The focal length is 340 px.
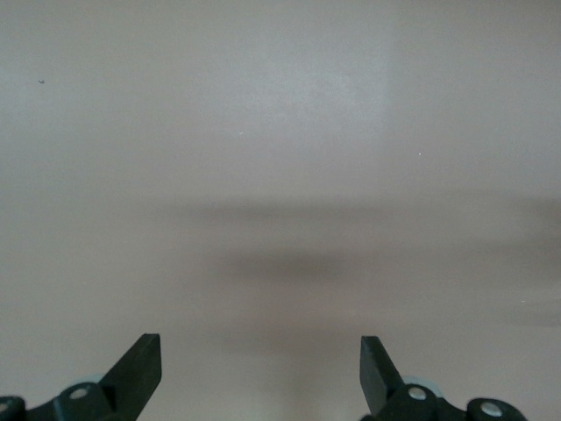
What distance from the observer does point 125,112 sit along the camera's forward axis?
52.7 cm

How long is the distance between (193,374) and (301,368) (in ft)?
0.648

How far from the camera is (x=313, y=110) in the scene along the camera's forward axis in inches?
20.31

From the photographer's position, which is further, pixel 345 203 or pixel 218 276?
pixel 218 276

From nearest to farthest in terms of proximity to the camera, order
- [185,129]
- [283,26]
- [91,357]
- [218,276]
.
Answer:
[283,26] < [185,129] < [218,276] < [91,357]

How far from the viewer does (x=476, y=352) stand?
0.590 m

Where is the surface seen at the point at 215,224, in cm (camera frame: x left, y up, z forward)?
(11.2, -1.8, 56.1)

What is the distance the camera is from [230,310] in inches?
23.27

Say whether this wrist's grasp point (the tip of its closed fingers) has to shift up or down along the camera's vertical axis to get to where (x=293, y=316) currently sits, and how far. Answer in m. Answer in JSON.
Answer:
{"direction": "down", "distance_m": 0.114}

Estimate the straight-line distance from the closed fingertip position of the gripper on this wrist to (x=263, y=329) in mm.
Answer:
454

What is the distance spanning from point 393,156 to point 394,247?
14.8 cm

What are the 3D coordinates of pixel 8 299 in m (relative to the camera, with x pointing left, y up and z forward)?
(0.491, -0.152, 0.601)

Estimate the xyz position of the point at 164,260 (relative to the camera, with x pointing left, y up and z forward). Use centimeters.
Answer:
(20.2, -7.8, 57.7)

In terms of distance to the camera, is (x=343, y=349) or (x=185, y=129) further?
(x=343, y=349)

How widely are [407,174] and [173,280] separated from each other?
42.5 cm

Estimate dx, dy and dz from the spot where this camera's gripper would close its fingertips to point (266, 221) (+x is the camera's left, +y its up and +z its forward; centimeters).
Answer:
(1.6, 5.1, 39.2)

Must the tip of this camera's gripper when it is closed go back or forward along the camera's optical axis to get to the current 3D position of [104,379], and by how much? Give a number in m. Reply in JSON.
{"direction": "back", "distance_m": 0.050}

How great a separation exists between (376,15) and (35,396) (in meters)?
0.887

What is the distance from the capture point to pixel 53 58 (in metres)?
0.514

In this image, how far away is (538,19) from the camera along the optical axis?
478 mm

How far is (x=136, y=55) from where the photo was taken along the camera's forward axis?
20.04 inches

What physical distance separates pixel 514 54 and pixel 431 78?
119 millimetres

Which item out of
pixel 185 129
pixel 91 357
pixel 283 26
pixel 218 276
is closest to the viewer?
pixel 283 26

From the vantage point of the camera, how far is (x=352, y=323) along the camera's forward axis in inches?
23.11

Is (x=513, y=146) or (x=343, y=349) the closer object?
(x=513, y=146)

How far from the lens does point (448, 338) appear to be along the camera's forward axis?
0.587m

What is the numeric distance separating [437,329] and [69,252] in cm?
64.8
